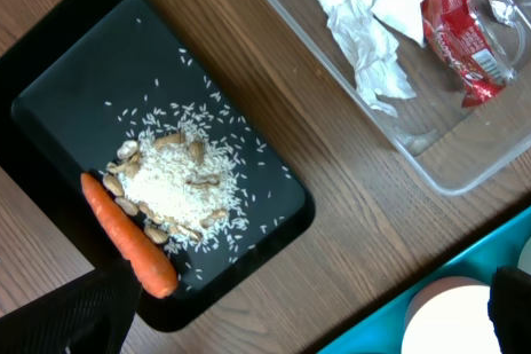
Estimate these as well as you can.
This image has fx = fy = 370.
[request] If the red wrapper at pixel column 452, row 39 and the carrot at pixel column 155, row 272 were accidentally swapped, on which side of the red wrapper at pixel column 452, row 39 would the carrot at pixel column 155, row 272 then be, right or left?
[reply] right
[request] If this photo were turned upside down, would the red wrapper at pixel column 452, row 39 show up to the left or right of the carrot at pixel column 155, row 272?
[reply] left
